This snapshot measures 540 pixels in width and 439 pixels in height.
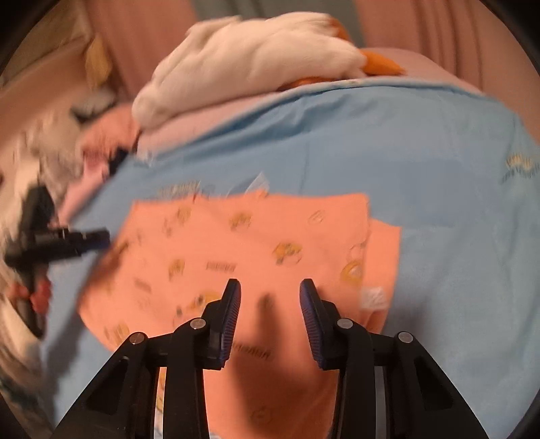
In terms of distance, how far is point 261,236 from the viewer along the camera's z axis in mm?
203

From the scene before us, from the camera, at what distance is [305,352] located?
12.4cm

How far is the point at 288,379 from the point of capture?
0.382 feet

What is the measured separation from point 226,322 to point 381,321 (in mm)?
110

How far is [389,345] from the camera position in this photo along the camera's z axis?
6.6cm

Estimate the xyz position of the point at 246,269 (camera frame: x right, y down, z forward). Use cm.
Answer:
(-2.0, 3.3, 18.2)

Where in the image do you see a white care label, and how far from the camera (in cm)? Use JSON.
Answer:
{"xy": [373, 297], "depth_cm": 13.9}

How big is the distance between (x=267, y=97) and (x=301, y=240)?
0.267 meters

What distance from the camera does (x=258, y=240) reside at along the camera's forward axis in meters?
0.200

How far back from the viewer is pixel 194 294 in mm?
179

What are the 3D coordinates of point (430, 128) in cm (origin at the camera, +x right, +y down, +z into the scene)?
(23.3, -15.0, 20.5)

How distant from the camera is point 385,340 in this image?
70 mm

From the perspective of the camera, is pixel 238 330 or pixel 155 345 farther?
pixel 238 330

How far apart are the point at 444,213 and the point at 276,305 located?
0.632 ft

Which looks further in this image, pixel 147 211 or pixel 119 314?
pixel 147 211

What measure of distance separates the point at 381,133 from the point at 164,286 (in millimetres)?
337

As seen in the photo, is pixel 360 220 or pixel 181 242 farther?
pixel 181 242

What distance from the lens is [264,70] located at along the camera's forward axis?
0.313 m
